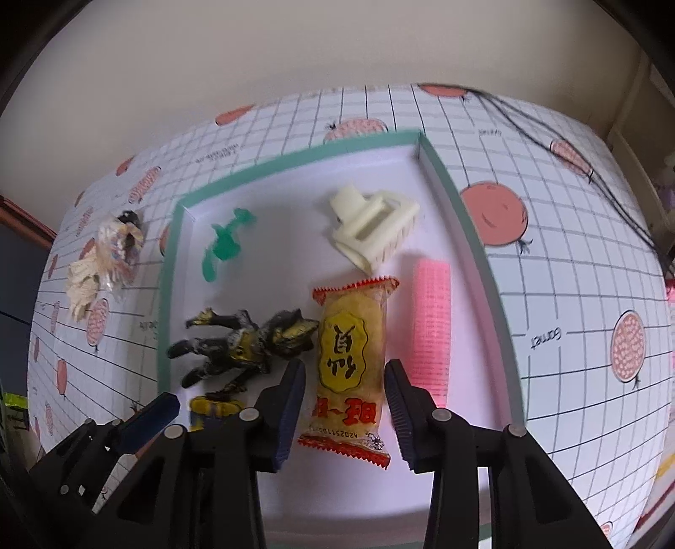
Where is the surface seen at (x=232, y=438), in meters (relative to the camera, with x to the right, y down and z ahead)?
(-0.034, 0.043, 0.066)

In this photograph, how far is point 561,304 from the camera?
0.472ft

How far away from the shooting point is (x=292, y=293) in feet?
0.59

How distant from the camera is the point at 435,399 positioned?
120mm

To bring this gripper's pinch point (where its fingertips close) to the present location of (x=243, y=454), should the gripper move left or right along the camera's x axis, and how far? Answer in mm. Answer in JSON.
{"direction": "left", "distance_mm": 29}

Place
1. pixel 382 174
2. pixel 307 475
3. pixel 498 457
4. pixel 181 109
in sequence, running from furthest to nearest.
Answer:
pixel 181 109 > pixel 382 174 > pixel 307 475 > pixel 498 457

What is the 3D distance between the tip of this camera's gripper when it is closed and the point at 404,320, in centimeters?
5.5

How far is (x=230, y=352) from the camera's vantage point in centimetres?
14.1

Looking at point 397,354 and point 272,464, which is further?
point 397,354

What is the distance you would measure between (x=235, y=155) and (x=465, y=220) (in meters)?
0.26

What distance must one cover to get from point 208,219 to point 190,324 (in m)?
0.12

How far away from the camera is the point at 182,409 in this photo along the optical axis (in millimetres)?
162

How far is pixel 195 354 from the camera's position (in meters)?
0.18

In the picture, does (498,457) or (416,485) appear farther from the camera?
(416,485)

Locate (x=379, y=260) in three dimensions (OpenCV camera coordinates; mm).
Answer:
(23, -23, 157)

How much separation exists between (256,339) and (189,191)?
8.82 inches

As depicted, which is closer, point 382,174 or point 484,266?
point 484,266

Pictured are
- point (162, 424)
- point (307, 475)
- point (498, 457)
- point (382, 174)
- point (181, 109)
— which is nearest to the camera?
point (498, 457)

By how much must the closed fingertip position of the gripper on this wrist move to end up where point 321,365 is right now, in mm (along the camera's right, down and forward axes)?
(-12, -1, 5)

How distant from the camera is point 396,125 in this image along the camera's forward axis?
221 mm

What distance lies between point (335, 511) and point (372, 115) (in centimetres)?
36.0

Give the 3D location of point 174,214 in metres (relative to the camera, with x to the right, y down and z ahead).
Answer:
(-0.155, -0.077, 0.194)

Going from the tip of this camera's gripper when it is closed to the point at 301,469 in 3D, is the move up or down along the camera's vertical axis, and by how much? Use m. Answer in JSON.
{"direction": "down", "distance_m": 0.077}

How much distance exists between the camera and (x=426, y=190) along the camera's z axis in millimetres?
187

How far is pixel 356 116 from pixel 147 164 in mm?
358

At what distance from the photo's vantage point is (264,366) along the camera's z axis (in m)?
0.15

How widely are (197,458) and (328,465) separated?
10.4cm
